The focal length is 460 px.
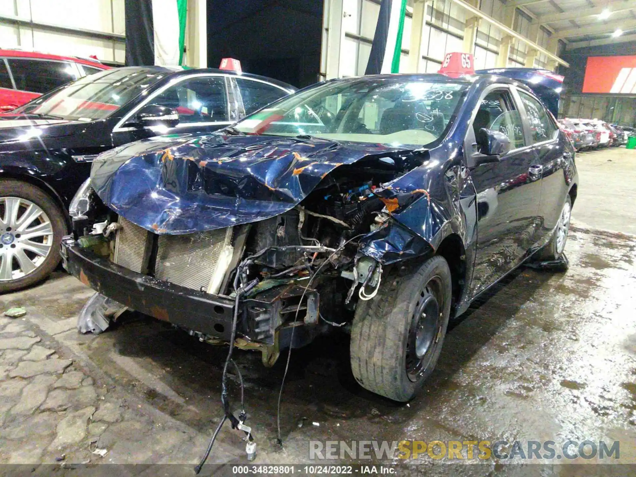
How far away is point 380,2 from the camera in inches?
579

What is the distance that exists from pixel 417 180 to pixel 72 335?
229 cm

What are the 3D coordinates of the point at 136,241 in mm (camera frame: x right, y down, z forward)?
(-939, 18, 2369)

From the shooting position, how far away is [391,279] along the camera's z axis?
2148 millimetres

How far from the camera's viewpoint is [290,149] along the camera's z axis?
7.47ft

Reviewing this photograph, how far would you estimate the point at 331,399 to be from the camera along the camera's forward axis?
93.4 inches

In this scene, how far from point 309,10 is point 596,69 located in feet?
93.9

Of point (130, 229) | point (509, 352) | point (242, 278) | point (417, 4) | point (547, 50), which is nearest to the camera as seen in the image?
point (242, 278)

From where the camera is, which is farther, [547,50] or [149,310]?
[547,50]

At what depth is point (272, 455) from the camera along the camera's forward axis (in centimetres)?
196

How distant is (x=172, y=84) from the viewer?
409 cm

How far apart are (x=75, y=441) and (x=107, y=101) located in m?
2.92

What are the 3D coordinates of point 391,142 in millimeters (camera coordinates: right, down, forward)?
(423, -550, 2627)

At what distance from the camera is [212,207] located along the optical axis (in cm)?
210

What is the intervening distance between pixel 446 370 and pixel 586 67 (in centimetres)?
3765

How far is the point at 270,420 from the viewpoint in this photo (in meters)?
2.18

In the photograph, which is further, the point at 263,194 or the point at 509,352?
the point at 509,352

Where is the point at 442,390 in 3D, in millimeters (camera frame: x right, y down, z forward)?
(685, 836, 2520)

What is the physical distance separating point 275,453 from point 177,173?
1.37 m

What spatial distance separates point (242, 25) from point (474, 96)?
13.0 meters

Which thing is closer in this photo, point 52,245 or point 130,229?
point 130,229

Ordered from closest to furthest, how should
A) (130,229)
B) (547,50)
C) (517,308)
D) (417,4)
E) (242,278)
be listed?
1. (242,278)
2. (130,229)
3. (517,308)
4. (417,4)
5. (547,50)

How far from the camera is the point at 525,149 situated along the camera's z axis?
10.7ft
